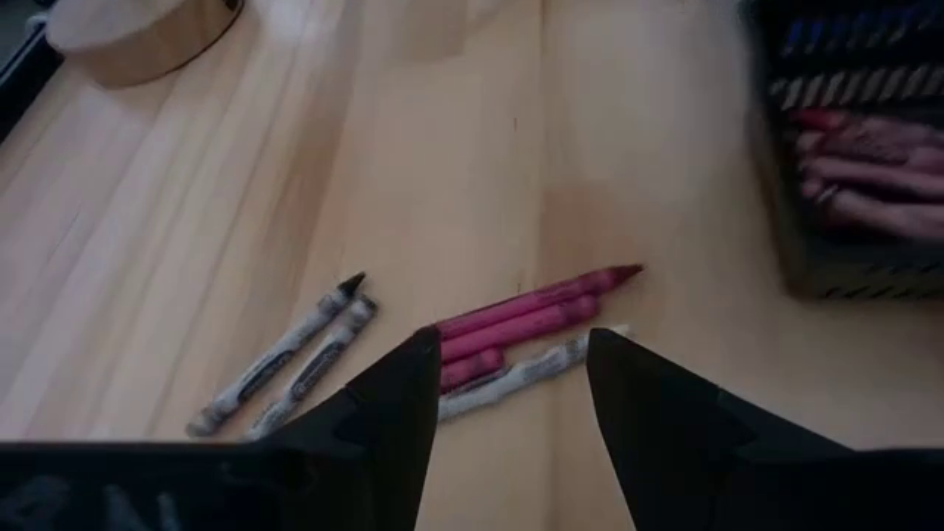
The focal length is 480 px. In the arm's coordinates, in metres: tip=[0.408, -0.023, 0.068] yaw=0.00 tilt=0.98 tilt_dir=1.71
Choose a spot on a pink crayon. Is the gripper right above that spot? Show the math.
Pink crayon: pixel (466, 369)
Going straight down, the gripper lands at: (546, 436)
Gap right in the image ≈ -0.026 m
Gap up in the image ≈ 0.024 m
Image right, in the arm's axes = (cos(yaw), sin(yaw)) = (cos(0.00), sin(0.00)) = (1.000, 0.000)
Image up, in the arm's axes = (-sin(yaw), cos(yaw)) = (0.000, 1.000)
Move = gap right · image right + gap up · image up = -0.026 · (1.000, 0.000) + 0.024 · (0.000, 1.000) = (-0.026, 0.024) m
New position = tip + move = (0.408, -0.023) + (-0.026, 0.024) = (0.382, 0.001) m
Length of the move = √((-0.026)² + 0.024²) = 0.035 m
Lined up (within 0.02 m)? 0.035 ≥ 0.02, so no
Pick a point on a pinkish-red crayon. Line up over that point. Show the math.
Pinkish-red crayon: pixel (595, 282)
Going straight down, the gripper lands at: (546, 436)
Gap right in the image ≈ 0.024 m
Gap up in the image ≈ 0.053 m
Image right, in the arm's axes = (cos(yaw), sin(yaw)) = (cos(0.00), sin(0.00)) = (1.000, 0.000)
Image up, in the arm's axes = (-sin(yaw), cos(yaw)) = (0.000, 1.000)
Move = gap right · image right + gap up · image up = 0.024 · (1.000, 0.000) + 0.053 · (0.000, 1.000) = (0.024, 0.053) m
New position = tip + move = (0.408, -0.023) + (0.024, 0.053) = (0.432, 0.030) m
Length of the move = √(0.024² + 0.053²) = 0.058 m
Lined up already (within 0.02 m)? 0.058 ≥ 0.02, so no
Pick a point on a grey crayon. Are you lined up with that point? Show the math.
Grey crayon: pixel (525, 373)
Going straight down, the gripper lands at: (546, 436)
Gap right in the image ≈ -0.004 m
Gap up in the image ≈ 0.020 m
Image right, in the arm's axes = (cos(yaw), sin(yaw)) = (cos(0.00), sin(0.00)) = (1.000, 0.000)
Image up, in the arm's axes = (-sin(yaw), cos(yaw)) = (0.000, 1.000)
Move = gap right · image right + gap up · image up = -0.004 · (1.000, 0.000) + 0.020 · (0.000, 1.000) = (-0.004, 0.020) m
New position = tip + move = (0.408, -0.023) + (-0.004, 0.020) = (0.404, -0.003) m
Length of the move = √((-0.004)² + 0.020²) = 0.02040 m
Lined up (within 0.02 m)? 0.02040 ≥ 0.02, so no
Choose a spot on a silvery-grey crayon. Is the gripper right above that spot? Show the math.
Silvery-grey crayon: pixel (238, 393)
Going straight down, the gripper lands at: (546, 436)
Gap right in the image ≈ -0.123 m
Gap up in the image ≈ 0.024 m
Image right, in the arm's axes = (cos(yaw), sin(yaw)) = (cos(0.00), sin(0.00)) = (1.000, 0.000)
Image up, in the arm's axes = (-sin(yaw), cos(yaw)) = (0.000, 1.000)
Move = gap right · image right + gap up · image up = -0.123 · (1.000, 0.000) + 0.024 · (0.000, 1.000) = (-0.123, 0.024) m
New position = tip + move = (0.408, -0.023) + (-0.123, 0.024) = (0.285, 0.001) m
Length of the move = √((-0.123)² + 0.024²) = 0.125 m
Lined up (within 0.02 m)? 0.125 ≥ 0.02, so no
